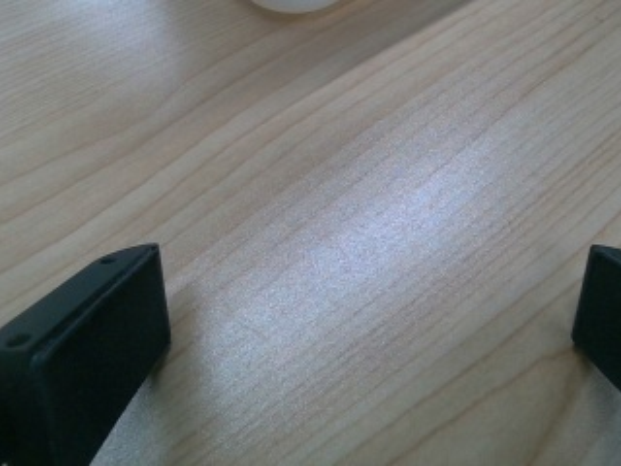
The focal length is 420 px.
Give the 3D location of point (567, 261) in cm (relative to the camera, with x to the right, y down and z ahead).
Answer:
(6.5, 0.7, 10.3)

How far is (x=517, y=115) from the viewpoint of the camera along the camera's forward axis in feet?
0.407

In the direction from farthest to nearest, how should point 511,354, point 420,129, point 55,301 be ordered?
point 420,129 > point 511,354 > point 55,301

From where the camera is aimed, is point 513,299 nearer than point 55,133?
Yes

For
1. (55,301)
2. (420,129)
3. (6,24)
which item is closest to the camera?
(55,301)

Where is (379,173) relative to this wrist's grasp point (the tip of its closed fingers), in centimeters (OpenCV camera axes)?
(0.3, -2.4, 0.5)

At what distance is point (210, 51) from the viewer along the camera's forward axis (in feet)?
0.468

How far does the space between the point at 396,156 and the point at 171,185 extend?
6.4 cm

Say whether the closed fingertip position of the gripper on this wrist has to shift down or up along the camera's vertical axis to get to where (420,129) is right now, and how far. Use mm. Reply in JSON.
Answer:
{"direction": "up", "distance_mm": 38}

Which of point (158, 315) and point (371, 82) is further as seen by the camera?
point (371, 82)

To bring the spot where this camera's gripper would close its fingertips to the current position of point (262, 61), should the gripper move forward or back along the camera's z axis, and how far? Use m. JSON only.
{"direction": "forward", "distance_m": 0.027}

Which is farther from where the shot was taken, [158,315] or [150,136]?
[150,136]

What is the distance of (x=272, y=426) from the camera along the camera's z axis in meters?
0.091

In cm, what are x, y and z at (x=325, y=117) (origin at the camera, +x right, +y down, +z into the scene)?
(0.5, -3.5, 12.8)

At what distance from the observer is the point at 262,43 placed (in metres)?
0.143

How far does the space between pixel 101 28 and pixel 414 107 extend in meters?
0.112

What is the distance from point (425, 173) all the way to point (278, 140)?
44 millimetres

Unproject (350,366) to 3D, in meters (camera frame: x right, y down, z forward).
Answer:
(0.009, 0.030, 0.095)

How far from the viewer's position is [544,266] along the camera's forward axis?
0.336ft

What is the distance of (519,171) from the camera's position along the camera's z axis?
11.5 centimetres

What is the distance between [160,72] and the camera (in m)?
0.140

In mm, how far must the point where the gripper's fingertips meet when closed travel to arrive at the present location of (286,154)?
39

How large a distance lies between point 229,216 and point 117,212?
31mm

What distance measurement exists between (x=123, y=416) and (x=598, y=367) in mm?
101

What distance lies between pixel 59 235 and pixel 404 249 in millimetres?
91

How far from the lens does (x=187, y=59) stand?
0.465 ft

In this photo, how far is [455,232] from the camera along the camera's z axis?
108mm
